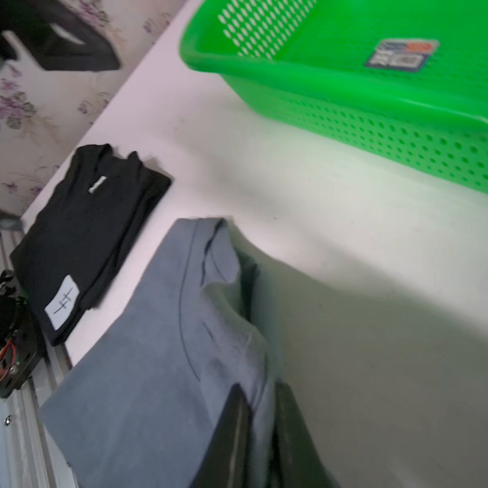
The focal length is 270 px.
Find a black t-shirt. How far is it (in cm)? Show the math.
Location: (70, 255)
Edges: (33, 313), (134, 152)
Size in pixels = √((134 - 33)² + (313 - 152)²) = 190 px
Physical size ≈ 23.9 cm
Distance = focal length · physical size / size in pixels = 270 · 23.9 / 190 = 34.0 cm
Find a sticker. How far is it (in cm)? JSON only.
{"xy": [59, 309], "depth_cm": 33.8}
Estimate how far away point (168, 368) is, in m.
0.224
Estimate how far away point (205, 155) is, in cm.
34.0
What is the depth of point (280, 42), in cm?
32.9
